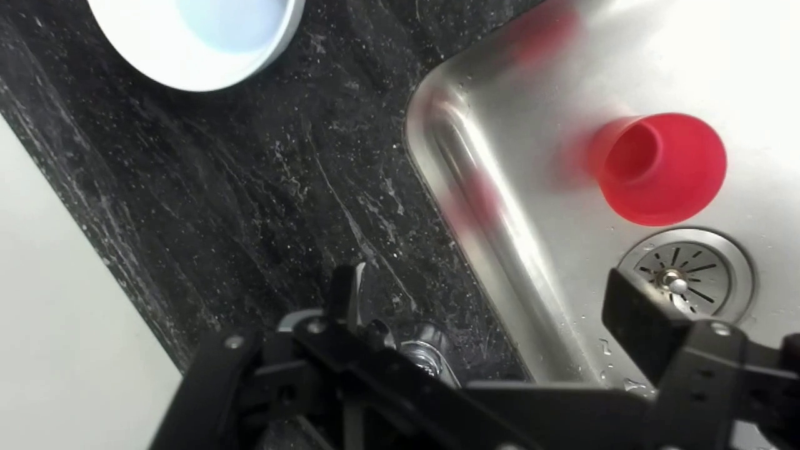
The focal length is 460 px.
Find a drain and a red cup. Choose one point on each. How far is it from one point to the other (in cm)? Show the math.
Drain: pixel (687, 260), depth ~ 42.3 cm
Red cup: pixel (657, 154), depth ~ 37.8 cm
Difference in the image plane ~ 10.6 cm
Depth difference = 42.3 - 37.8 = 4.5 cm
Distance = sqrt(difference in the image plane**2 + depth difference**2) = sqrt(10.6**2 + 4.5**2) = 11.5 cm
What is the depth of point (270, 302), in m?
0.297
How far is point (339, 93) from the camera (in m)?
0.274
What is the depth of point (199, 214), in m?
0.274
